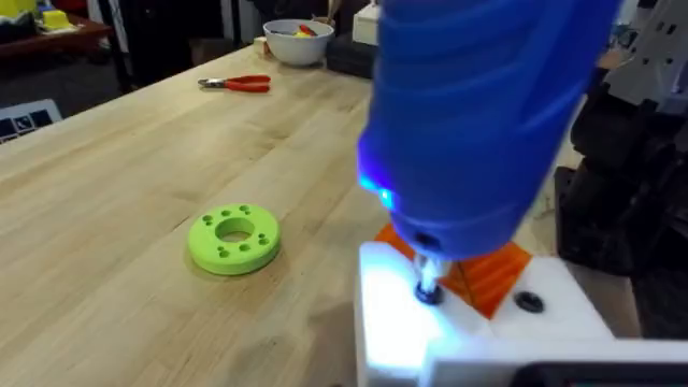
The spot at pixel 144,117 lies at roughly 61.5cm from the camera.
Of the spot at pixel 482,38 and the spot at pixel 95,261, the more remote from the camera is the spot at pixel 95,261.
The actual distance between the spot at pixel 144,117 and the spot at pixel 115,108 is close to 6.5cm.
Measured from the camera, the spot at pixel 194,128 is 59.6cm away.
